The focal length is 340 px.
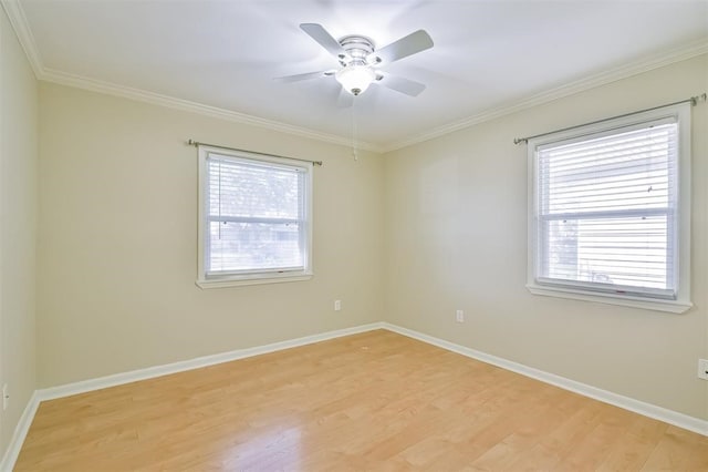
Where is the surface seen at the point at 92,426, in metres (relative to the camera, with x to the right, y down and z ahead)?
(-1.72, 1.25, 2.25)

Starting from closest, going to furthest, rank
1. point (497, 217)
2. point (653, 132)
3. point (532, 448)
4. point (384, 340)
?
1. point (532, 448)
2. point (653, 132)
3. point (497, 217)
4. point (384, 340)

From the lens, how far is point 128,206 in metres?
2.95

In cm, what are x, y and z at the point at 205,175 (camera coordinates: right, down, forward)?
(-144, -58, 331)

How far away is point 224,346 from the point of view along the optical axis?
344cm

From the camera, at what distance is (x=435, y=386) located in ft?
9.45

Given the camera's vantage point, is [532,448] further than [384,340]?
No

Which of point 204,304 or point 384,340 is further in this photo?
point 384,340

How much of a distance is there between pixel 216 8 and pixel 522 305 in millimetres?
3276

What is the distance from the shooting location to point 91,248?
2.80 m

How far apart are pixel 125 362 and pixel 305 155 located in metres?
2.69

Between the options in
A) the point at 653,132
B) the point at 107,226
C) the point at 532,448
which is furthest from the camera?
the point at 107,226

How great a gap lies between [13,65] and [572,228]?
400cm

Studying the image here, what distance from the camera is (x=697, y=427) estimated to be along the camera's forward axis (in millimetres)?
2205

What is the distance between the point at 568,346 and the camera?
2.85 meters

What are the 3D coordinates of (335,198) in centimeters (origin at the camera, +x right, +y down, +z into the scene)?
(-23, -46, 429)

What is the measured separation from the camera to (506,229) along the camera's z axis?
333 cm

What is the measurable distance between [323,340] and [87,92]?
3287 millimetres

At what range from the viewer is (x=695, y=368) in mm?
2240

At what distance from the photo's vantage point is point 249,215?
3.58 meters

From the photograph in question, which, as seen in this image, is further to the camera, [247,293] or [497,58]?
[247,293]

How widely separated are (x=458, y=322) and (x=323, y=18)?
3128mm

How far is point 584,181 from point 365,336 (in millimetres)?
2871
